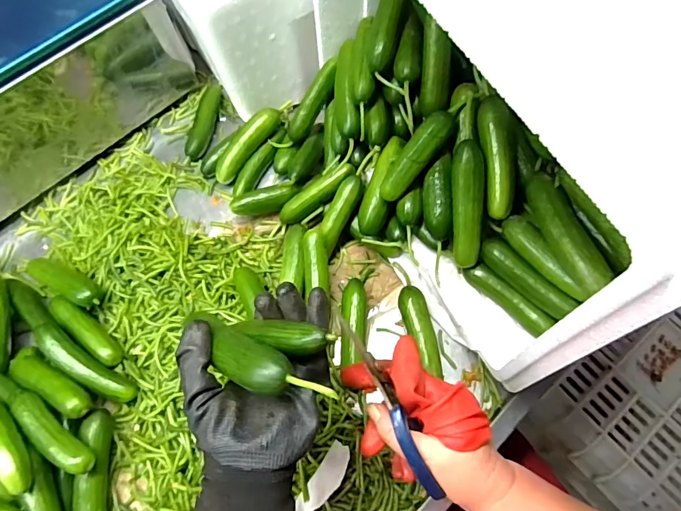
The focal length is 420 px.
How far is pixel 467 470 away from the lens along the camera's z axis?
30.0cm

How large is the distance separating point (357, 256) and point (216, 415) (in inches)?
11.01

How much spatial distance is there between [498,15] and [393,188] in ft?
0.566

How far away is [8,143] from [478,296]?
0.660 metres

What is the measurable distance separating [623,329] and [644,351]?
21.55 inches

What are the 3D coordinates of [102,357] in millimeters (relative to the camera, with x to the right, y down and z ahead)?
(-257, 110, 446)

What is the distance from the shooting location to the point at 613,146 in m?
0.277

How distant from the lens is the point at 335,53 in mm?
498

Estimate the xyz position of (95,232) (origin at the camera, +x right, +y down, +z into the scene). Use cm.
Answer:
(-30.0, -2.8, 50.9)

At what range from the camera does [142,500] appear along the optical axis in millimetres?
410

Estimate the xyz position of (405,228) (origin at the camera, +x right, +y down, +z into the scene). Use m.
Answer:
(0.070, -0.029, 0.452)

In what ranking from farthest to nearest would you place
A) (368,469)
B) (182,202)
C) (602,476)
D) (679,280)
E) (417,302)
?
(602,476) > (182,202) > (417,302) > (368,469) > (679,280)

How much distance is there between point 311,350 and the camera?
288 millimetres

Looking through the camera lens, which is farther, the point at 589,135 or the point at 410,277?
the point at 410,277

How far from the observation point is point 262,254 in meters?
0.509

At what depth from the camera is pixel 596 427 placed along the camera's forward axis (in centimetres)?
63.1

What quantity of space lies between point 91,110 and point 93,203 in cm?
16.0

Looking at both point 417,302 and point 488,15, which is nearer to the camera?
point 488,15

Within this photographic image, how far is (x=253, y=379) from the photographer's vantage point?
272mm

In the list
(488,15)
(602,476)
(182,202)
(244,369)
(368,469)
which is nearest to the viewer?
(244,369)

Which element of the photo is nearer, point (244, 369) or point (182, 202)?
point (244, 369)

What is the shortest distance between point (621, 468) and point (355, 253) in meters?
0.514

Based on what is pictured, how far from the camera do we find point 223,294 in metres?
0.479
